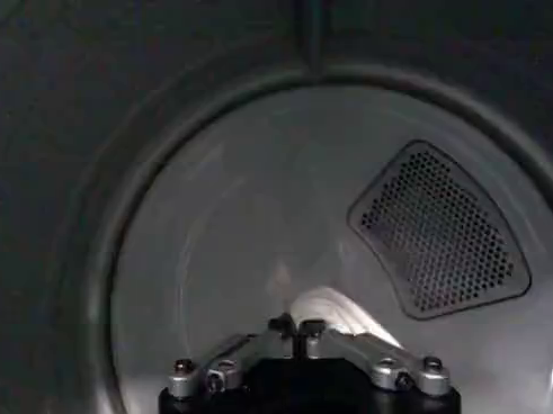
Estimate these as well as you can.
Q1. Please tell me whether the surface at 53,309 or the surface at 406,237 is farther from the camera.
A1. surface at 406,237

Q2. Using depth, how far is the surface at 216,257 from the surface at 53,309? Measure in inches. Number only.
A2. 8.5

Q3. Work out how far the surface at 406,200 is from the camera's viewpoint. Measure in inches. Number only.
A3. 20.7

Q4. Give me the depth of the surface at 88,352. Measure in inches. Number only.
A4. 18.9

